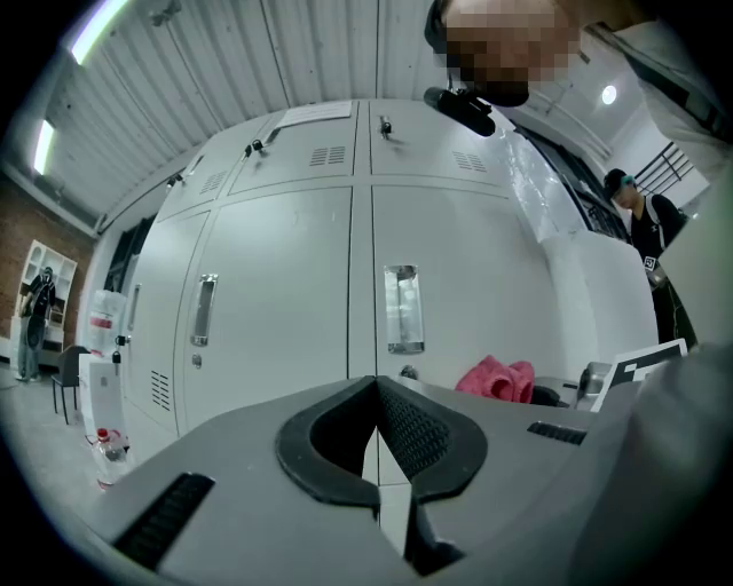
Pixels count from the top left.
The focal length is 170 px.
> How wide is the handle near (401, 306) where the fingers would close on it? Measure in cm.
Roughly 4.2 cm
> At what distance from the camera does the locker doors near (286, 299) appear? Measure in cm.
Roughly 20.3 cm
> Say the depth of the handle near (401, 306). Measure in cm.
Roughly 20.0 cm
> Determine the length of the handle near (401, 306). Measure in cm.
Roughly 10.4 cm
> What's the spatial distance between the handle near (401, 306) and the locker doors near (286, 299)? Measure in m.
Roughly 0.140 m
